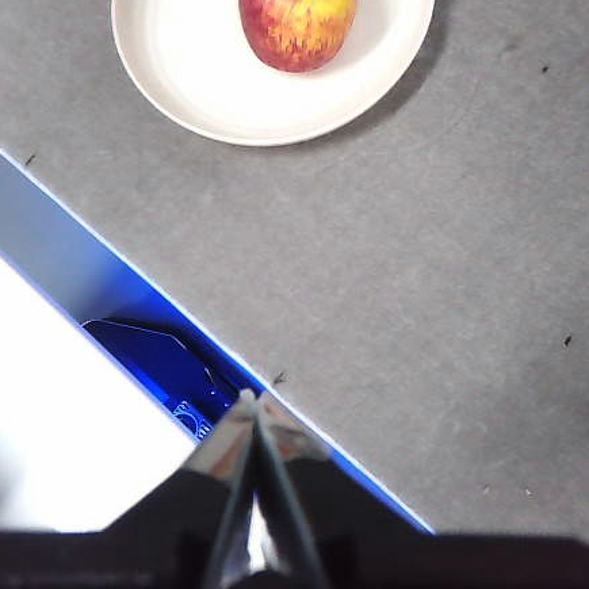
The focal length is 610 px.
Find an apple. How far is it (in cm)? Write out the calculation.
Location: (298, 16)
Edges: (241, 22), (352, 22)
Apparent size = 352 - 241 = 111 px
Physical size ≈ 6.3 cm
Distance = focal length · physical size / apparent size = 610 · 6.3 / 111 = 34.6 cm
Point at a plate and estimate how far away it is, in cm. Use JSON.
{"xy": [206, 54], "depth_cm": 40.1}
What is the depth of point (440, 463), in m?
0.34
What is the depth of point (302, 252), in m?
0.37
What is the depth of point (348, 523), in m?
0.08
